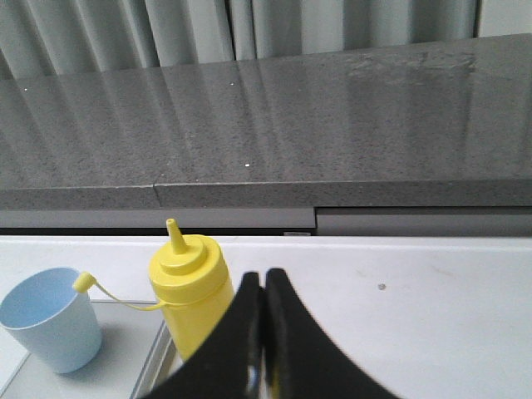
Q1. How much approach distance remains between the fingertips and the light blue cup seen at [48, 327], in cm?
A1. 19.8cm.

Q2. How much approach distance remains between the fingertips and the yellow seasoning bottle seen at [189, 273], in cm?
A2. 17.3cm.

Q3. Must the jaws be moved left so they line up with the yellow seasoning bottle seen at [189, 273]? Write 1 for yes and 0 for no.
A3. 1

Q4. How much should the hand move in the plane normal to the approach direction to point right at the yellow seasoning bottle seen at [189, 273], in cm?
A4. 6.1cm left and 10.0cm down.

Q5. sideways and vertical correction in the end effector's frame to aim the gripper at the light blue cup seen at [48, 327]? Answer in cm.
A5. 19.3cm left and 17.0cm down.

